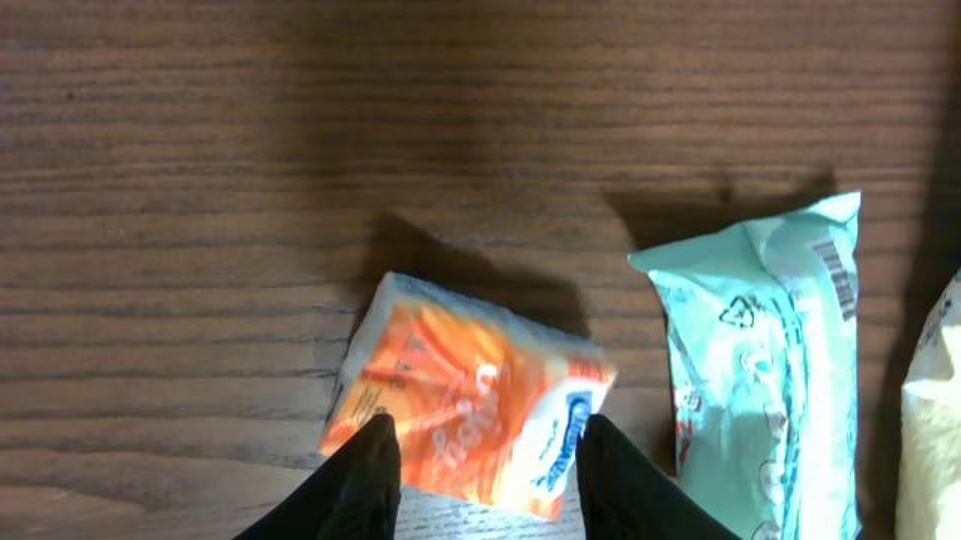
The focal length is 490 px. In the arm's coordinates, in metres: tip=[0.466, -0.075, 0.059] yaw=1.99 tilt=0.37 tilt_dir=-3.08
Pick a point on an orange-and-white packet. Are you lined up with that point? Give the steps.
Orange-and-white packet: at (488, 383)
Going straight down, the gripper lands at: (463, 383)
Gap right in the image ≈ 0.008 m
Gap up in the image ≈ 0.000 m
Image right, in the arm's axes = (cos(yaw), sin(yaw)) = (cos(1.99), sin(1.99)) = (-0.407, 0.913)
Image up, in the arm's axes = (-sin(yaw), cos(yaw)) = (-0.913, -0.407)
Move = gap right × image right + gap up × image up = 0.008 × (-0.407, 0.913) + 0.000 × (-0.913, -0.407) = (-0.003, 0.007) m
Goal = tip + move = (0.466, -0.075) + (-0.003, 0.007) = (0.463, -0.068) m
Distance to move = √((-0.003)² + 0.007²) = 0.008 m
Lined up (within 0.02 m)? 0.008 < 0.02, so yes
